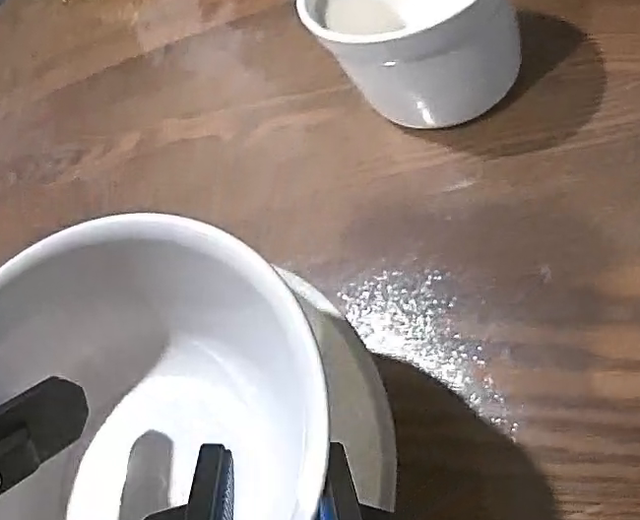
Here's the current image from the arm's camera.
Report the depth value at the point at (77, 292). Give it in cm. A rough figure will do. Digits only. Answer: 16
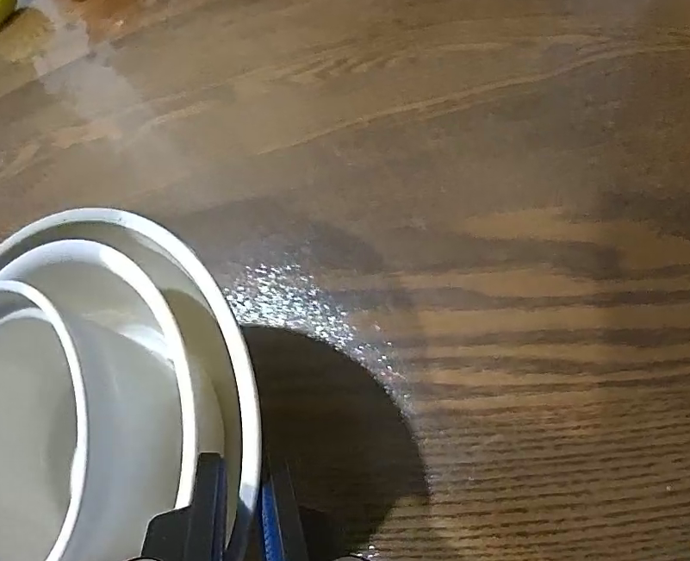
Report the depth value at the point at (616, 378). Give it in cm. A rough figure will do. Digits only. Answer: 16
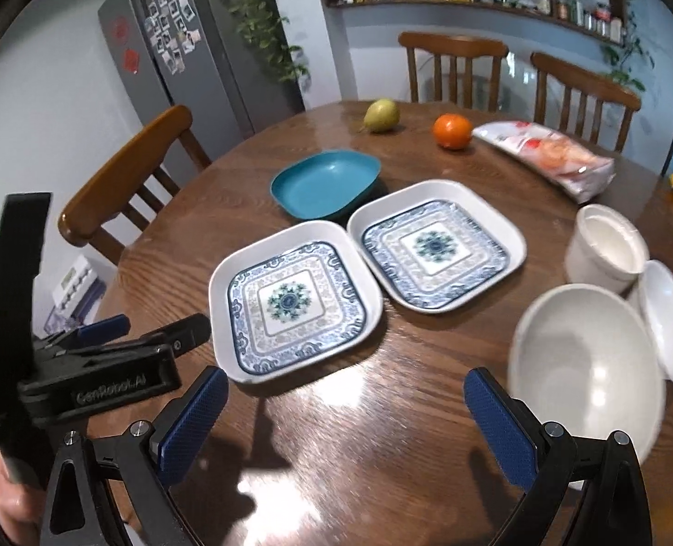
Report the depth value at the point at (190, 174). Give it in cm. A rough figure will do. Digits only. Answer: 143
